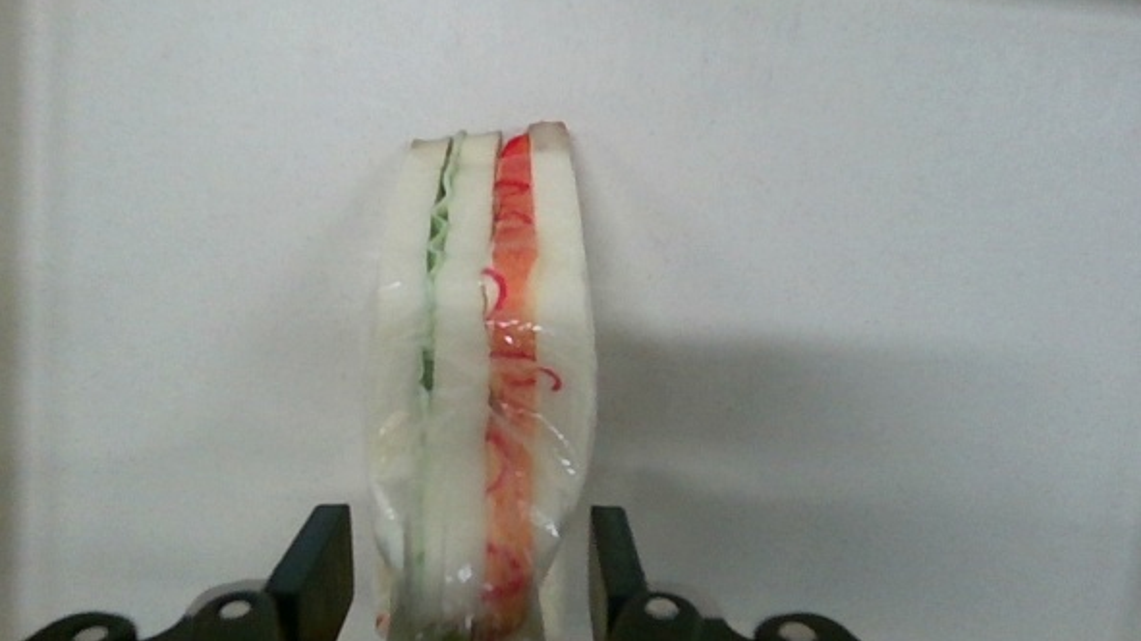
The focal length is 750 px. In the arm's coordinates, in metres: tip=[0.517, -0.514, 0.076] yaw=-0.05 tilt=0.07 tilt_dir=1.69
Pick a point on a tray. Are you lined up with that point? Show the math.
Tray: at (873, 213)
Spot straight below the gripper: (473, 539)
Gap right in the picture ≈ 0.117 m
Gap up in the picture ≈ 0.070 m
Picture right, in the arm's axes = (cos(yaw), sin(yaw)) = (cos(-0.05), sin(-0.05)) = (0.999, -0.050)
Picture up, in the arm's axes = (-sin(yaw), cos(yaw)) = (0.050, 0.999)
Move = gap right × picture right + gap up × picture up = 0.117 × (0.999, -0.050) + 0.070 × (0.050, 0.999) = (0.120, 0.064) m
New position = tip + move = (0.517, -0.514) + (0.120, 0.064) = (0.637, -0.450) m
Distance to move = √(0.120² + 0.064²) = 0.136 m
Lined up (within 0.02 m)? 0.136 ≥ 0.02, so no
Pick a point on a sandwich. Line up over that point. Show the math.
Sandwich: at (487, 389)
Spot straight below the gripper: (473, 539)
Gap right in the picture ≈ 0.004 m
Gap up in the picture ≈ 0.035 m
Picture right, in the arm's axes = (cos(yaw), sin(yaw)) = (cos(-0.05), sin(-0.05)) = (0.999, -0.050)
Picture up, in the arm's axes = (-sin(yaw), cos(yaw)) = (0.050, 0.999)
Move = gap right × picture right + gap up × picture up = 0.004 × (0.999, -0.050) + 0.035 × (0.050, 0.999) = (0.006, 0.035) m
New position = tip + move = (0.517, -0.514) + (0.006, 0.035) = (0.523, -0.479) m
Distance to move = √(0.006² + 0.035²) = 0.036 m
Lined up before the move (within 0.02 m)? 0.036 ≥ 0.02, so no
